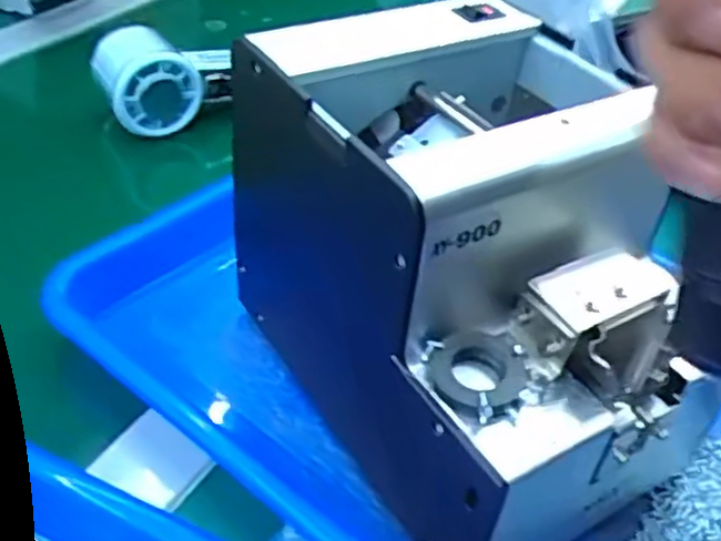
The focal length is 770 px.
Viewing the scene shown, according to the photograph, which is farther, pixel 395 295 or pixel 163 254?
pixel 163 254

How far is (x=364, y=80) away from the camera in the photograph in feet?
0.929

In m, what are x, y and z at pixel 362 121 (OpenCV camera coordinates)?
(0.001, -0.058, 0.298)

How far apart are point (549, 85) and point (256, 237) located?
0.472 feet

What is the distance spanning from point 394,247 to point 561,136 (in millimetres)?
69

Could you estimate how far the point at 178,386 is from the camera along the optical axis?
1.080 ft

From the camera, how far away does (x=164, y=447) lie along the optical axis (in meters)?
0.318

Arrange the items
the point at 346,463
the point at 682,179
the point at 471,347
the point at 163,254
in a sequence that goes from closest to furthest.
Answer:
the point at 682,179
the point at 471,347
the point at 346,463
the point at 163,254

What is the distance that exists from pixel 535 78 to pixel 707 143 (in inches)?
6.44

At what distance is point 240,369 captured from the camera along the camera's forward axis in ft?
1.144

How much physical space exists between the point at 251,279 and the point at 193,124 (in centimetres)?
22.2

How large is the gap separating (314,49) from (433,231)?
118 mm

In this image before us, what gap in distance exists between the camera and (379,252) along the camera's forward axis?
9.23 inches

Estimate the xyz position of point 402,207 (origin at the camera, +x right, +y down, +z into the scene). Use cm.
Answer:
(1.2, -1.8, 22.2)

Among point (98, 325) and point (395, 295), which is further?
point (98, 325)

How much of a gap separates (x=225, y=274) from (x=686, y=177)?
0.852ft

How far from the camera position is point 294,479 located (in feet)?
0.997

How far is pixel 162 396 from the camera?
31.7 cm

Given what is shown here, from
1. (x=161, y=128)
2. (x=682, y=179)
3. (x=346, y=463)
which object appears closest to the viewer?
(x=682, y=179)

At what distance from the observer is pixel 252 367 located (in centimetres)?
35.1

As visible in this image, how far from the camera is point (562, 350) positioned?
0.248 meters

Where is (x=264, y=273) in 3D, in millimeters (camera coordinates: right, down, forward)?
(-43, 1, 342)

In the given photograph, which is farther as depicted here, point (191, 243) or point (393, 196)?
point (191, 243)
